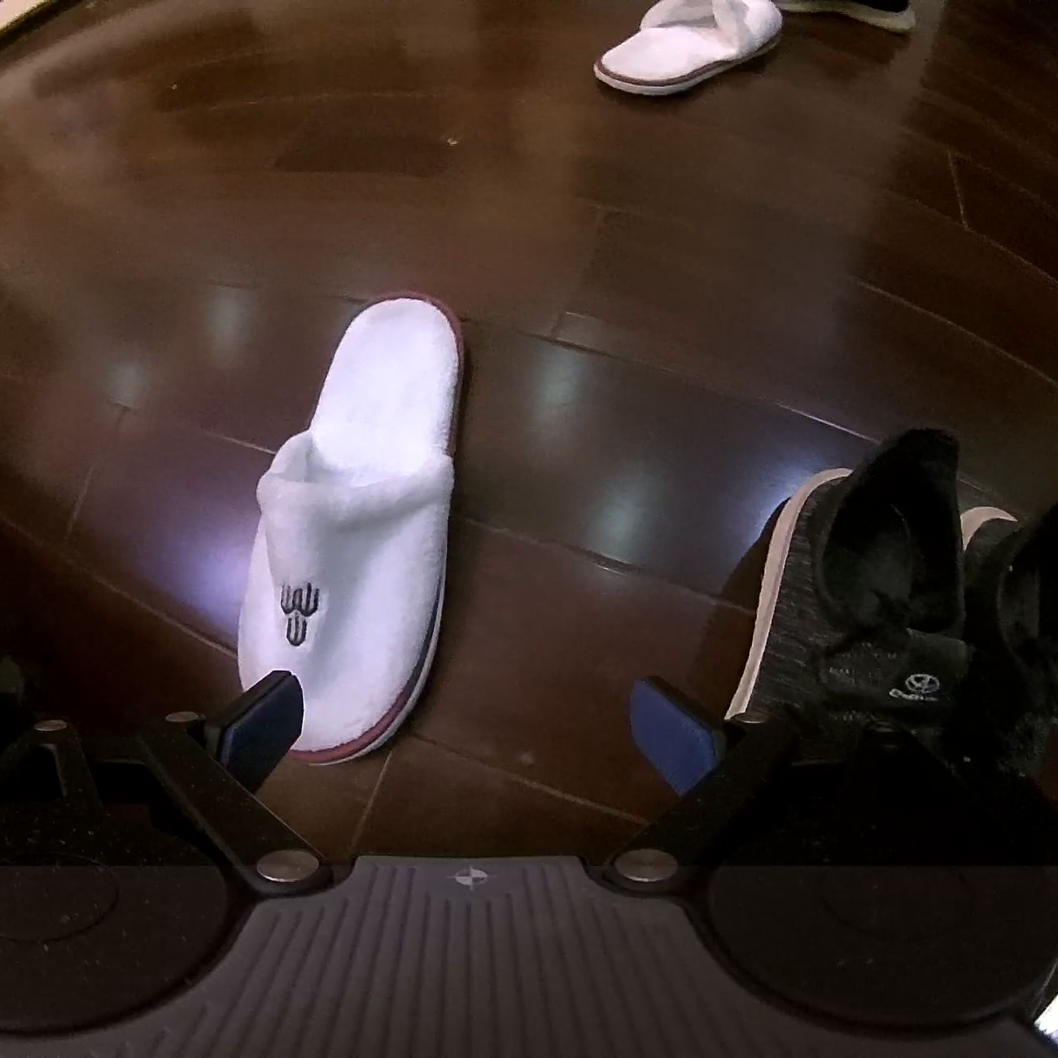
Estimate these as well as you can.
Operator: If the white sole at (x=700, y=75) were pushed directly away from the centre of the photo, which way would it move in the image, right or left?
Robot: Right
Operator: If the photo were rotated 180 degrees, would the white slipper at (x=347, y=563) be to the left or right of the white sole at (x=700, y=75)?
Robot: Right
